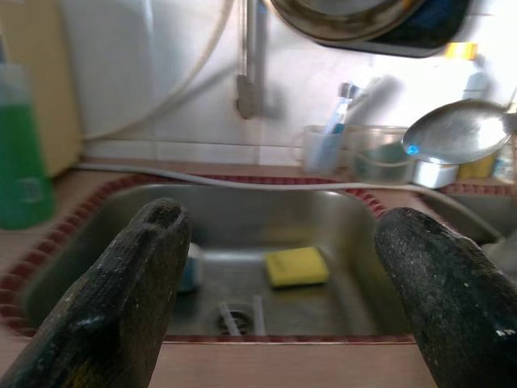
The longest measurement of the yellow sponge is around 10 centimeters.
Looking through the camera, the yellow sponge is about 54 centimeters away.
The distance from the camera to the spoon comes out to 19 centimeters.
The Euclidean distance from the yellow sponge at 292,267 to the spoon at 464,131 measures 39 centimeters.
